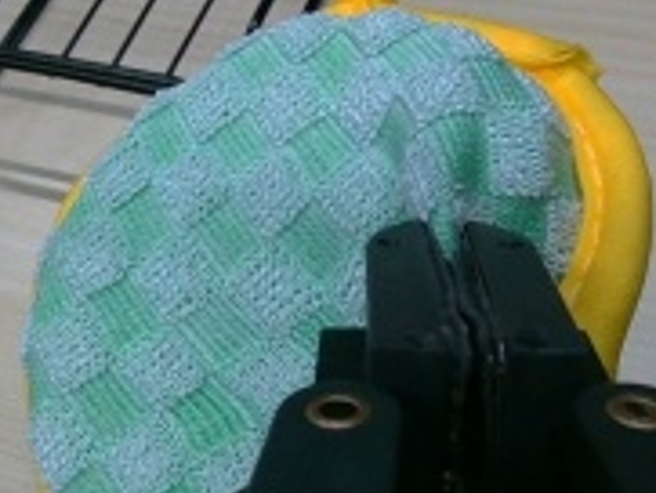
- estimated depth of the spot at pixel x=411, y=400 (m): 0.08
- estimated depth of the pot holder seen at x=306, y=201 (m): 0.12
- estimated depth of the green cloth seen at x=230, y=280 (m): 0.13
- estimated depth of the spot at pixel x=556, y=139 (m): 0.13
